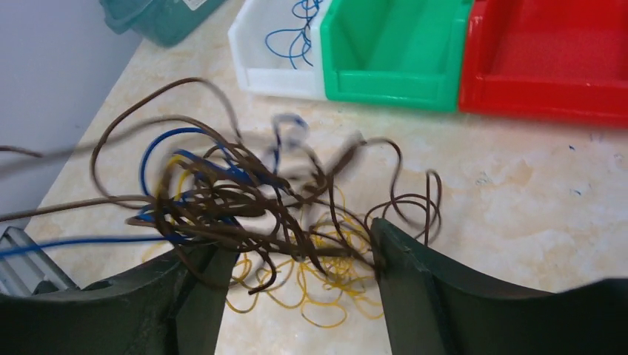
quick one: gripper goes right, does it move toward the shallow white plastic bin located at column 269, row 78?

No.

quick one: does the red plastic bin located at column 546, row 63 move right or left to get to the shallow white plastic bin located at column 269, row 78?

Left.

